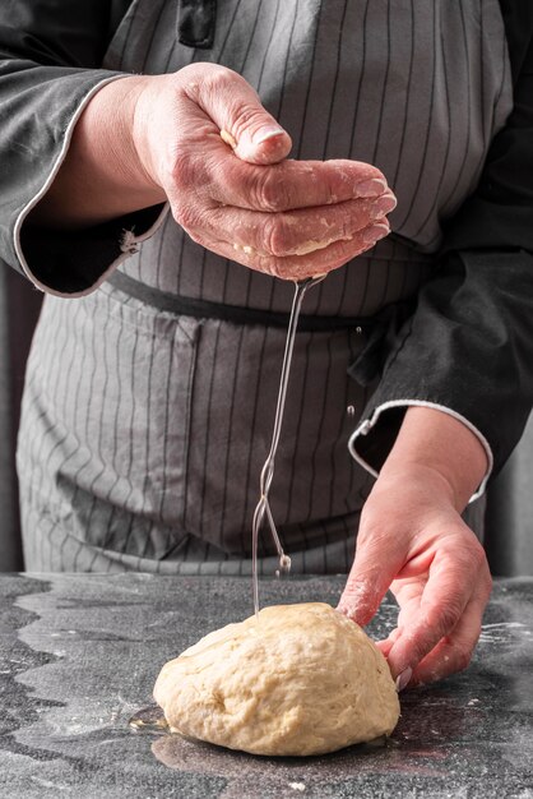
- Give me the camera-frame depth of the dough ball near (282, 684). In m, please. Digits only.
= 1.227
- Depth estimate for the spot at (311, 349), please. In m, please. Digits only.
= 1.599
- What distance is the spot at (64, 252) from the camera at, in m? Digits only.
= 1.410
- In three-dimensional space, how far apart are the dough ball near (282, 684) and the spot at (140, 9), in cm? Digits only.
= 62.1
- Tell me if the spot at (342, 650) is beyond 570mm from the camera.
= yep
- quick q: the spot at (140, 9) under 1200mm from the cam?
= nope
